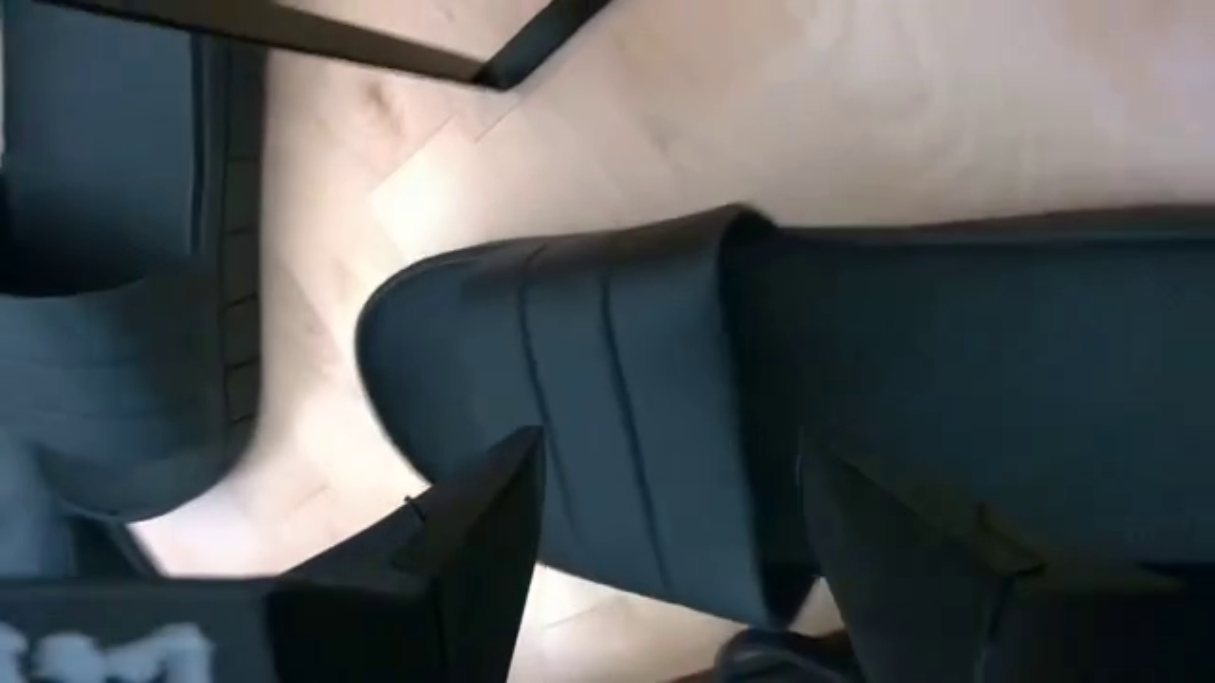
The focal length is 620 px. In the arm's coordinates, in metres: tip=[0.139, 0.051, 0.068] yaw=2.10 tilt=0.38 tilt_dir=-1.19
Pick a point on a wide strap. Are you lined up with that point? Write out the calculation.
Wide strap: pixel (597, 334)
Spot straight below the gripper: (705, 396)
Offset right in the image ≈ -0.026 m
Offset up in the image ≈ 0.012 m
Image right, in the arm's axes = (cos(yaw), sin(yaw)) = (cos(2.10), sin(2.10)) = (-0.505, 0.863)
Image up, in the arm's axes = (-sin(yaw), cos(yaw)) = (-0.863, -0.505)
Move = offset right * image right + offset up * image up = -0.026 * (-0.505, 0.863) + 0.012 * (-0.863, -0.505) = (0.003, -0.028) m
Goal = tip + move = (0.139, 0.051) + (0.003, -0.028) = (0.142, 0.023) m
Distance to move = sqrt(0.003^2 + (-0.028)^2) = 0.028 m
Lined up (within 0.02 m)? 0.028 >= 0.02, so no
